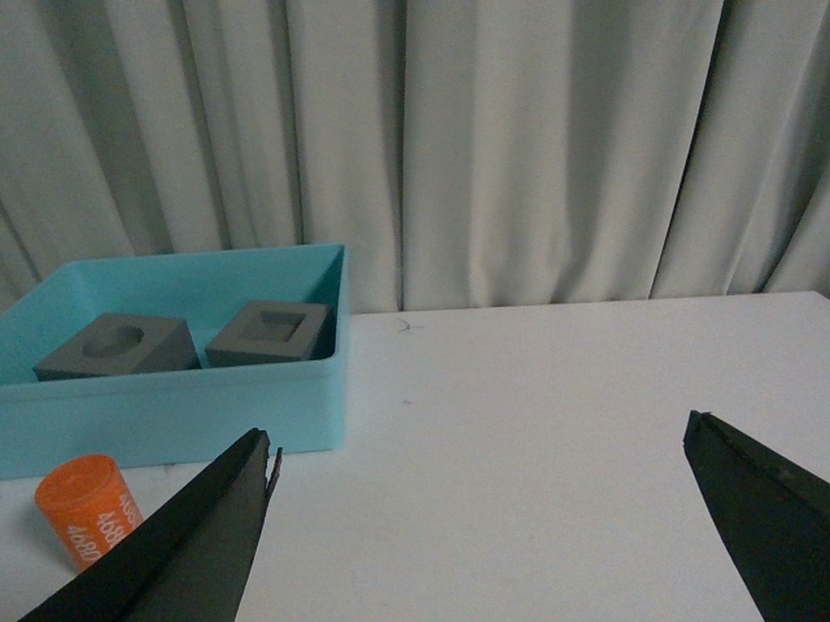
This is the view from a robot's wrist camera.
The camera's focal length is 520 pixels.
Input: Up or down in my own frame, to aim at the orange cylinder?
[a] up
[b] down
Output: [b]
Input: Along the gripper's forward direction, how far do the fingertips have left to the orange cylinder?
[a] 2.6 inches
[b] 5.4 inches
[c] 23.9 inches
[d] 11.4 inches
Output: [b]
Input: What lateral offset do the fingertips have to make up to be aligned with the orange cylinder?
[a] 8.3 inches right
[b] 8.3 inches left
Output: [b]
